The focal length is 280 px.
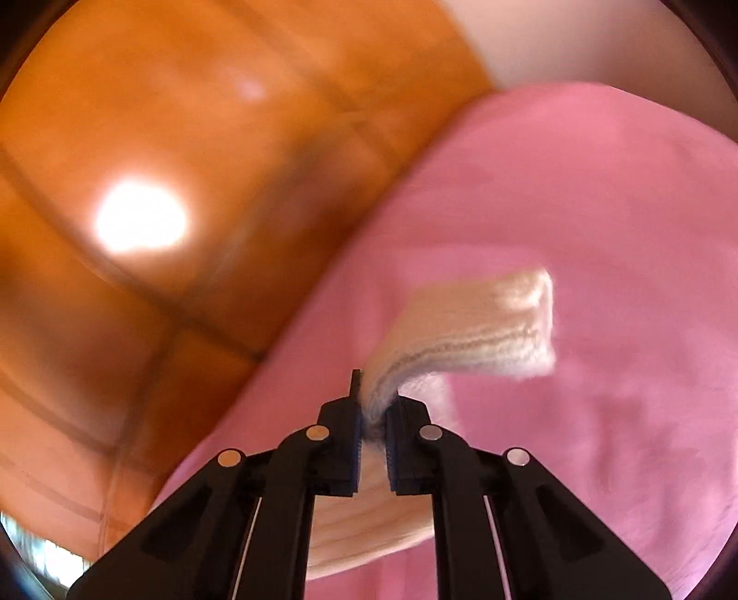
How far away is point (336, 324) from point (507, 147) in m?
0.306

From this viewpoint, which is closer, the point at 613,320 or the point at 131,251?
the point at 613,320

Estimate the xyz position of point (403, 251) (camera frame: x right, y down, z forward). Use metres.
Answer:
(0.039, -0.063, 0.306)

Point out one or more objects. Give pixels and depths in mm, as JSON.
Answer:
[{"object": "pink bed cover", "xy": [600, 208], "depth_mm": 181}]

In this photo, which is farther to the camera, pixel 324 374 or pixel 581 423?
pixel 324 374

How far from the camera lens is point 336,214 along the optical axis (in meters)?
0.431

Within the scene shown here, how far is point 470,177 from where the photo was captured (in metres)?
0.300

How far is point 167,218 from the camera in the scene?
1.003 feet

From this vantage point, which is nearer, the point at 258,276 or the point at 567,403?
the point at 567,403

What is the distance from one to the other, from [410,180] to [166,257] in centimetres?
36.6

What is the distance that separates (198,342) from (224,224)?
0.619 ft

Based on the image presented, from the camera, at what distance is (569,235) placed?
0.195 metres

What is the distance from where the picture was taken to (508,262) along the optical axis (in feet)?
0.737

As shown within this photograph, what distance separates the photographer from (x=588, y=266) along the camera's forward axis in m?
0.174

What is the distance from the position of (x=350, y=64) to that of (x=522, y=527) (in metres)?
0.530

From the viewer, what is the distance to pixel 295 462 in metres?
0.064

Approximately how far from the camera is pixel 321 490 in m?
0.064

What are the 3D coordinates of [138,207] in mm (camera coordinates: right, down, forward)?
(-313, -139, 276)
